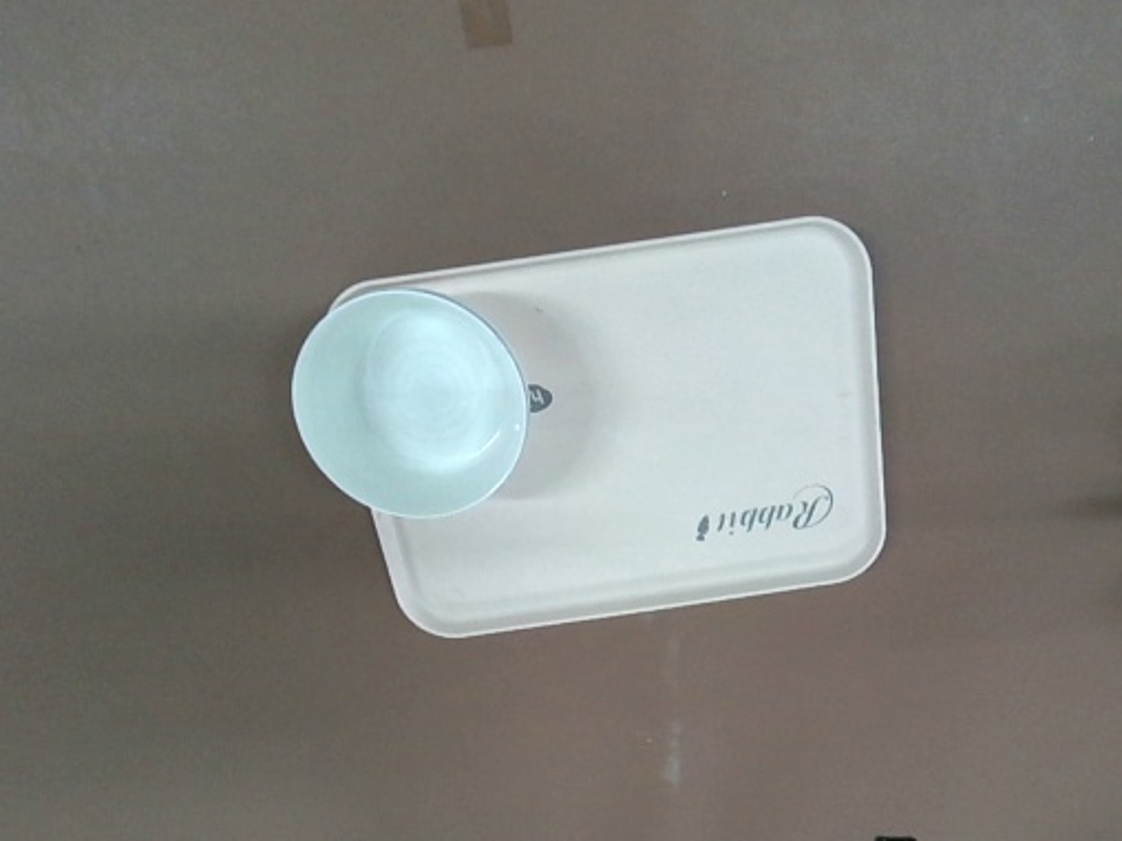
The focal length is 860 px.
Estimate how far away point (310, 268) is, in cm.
46.8
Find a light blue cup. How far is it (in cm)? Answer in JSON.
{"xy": [409, 389], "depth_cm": 47.6}
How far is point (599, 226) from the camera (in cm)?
46.7
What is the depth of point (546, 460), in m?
0.512
